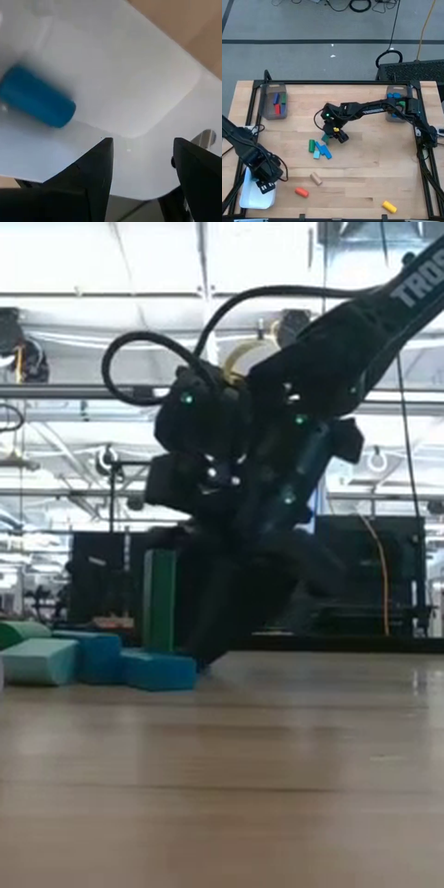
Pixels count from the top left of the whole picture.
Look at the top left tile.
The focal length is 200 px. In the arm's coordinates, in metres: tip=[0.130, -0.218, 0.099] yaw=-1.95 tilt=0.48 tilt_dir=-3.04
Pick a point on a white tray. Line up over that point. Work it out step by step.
White tray: at (171, 92)
Going straight down, the gripper lands at: (107, 56)
Gap right in the picture ≈ 0.068 m
Gap up in the picture ≈ -0.049 m
Picture right, in the arm's axes = (cos(yaw), sin(yaw)) = (cos(-1.95), sin(-1.95)) = (-0.370, -0.929)
Picture up, in the arm's axes = (-sin(yaw), cos(yaw)) = (0.929, -0.370)
Move = gap right · picture right + gap up · picture up = 0.068 · (-0.370, -0.929) + (-0.049) · (0.929, -0.370) = (-0.071, -0.045) m
New position = tip + move = (0.130, -0.218) + (-0.071, -0.045) = (0.059, -0.263) m
Distance to move = √((-0.071)² + (-0.045)²) = 0.084 m
Lined up before the move (within 0.02 m)? 0.084 ≥ 0.02, so no
